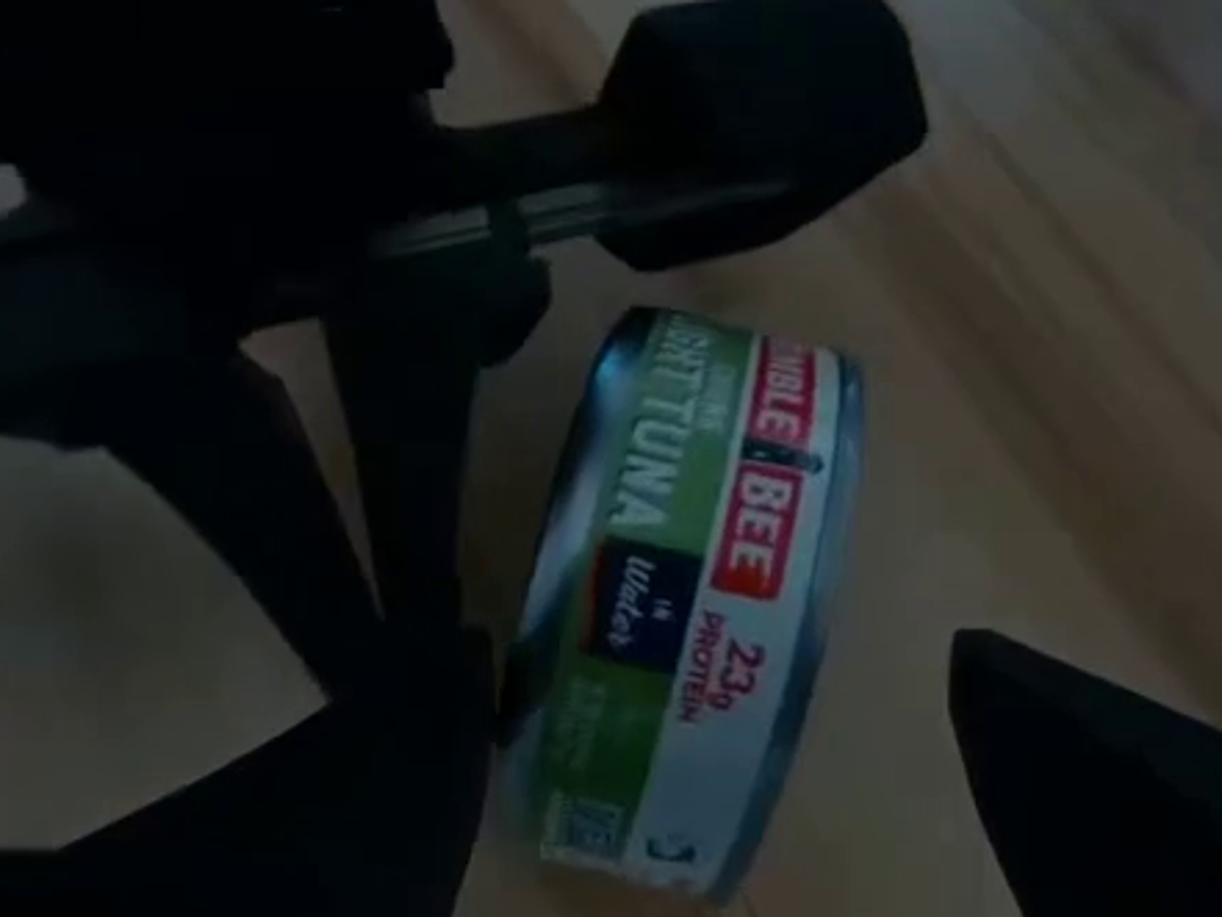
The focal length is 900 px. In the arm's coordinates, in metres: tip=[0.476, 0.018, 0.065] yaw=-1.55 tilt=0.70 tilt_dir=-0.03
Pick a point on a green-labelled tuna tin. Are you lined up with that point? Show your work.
Green-labelled tuna tin: pixel (669, 649)
Spot straight below the gripper: (723, 657)
Offset right in the image ≈ -0.007 m
Offset up in the image ≈ 0.000 m
Image right, in the arm's axes = (cos(yaw), sin(yaw)) = (cos(-1.55), sin(-1.55)) = (0.021, -1.000)
Image up, in the arm's axes = (-sin(yaw), cos(yaw)) = (1.000, 0.021)
Move = offset right × image right + offset up × image up = -0.007 × (0.021, -1.000) + 0.000 × (1.000, 0.021) = (0.000, 0.007) m
Goal = tip + move = (0.476, 0.018) + (0.000, 0.007) = (0.476, 0.025) m
Distance to move = √(0.000² + 0.007²) = 0.007 m
Lined up (within 0.02 m)? 0.007 < 0.02, so yes
